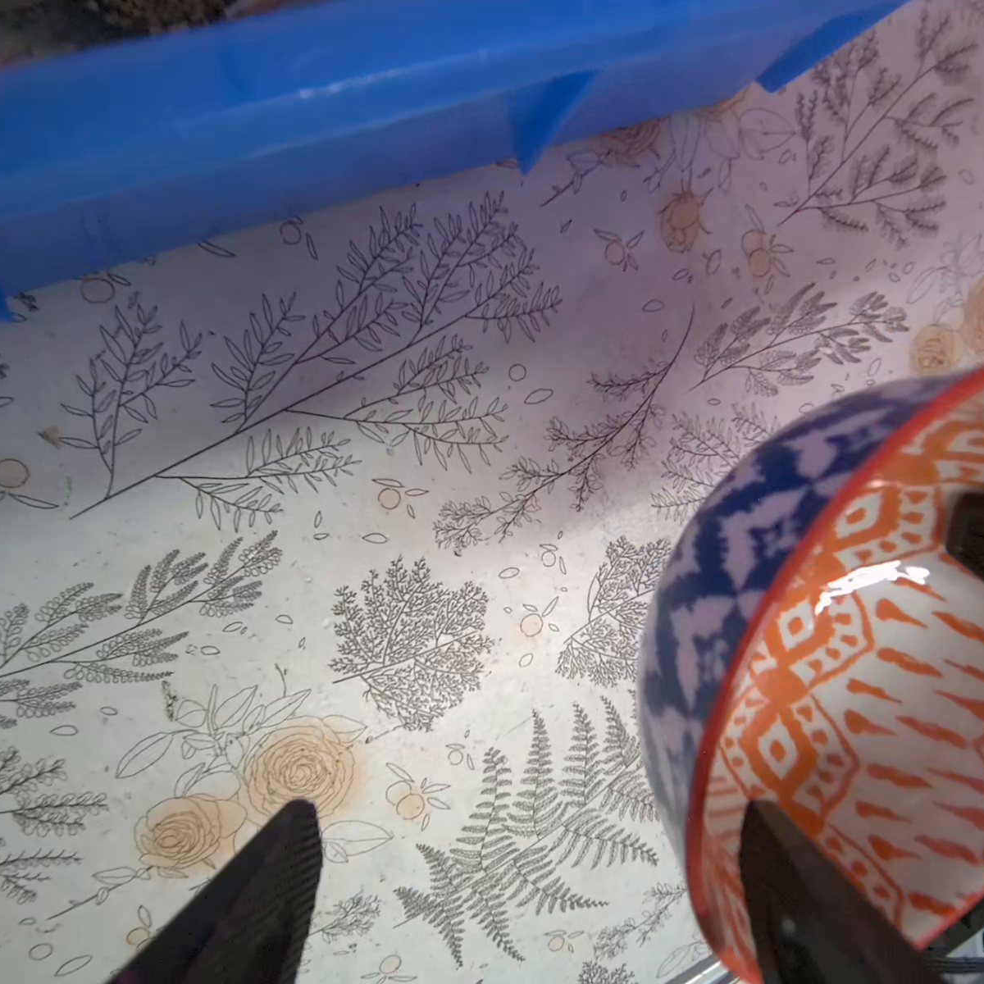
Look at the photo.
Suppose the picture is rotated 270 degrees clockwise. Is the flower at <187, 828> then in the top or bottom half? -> bottom
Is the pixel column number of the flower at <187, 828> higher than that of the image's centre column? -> no
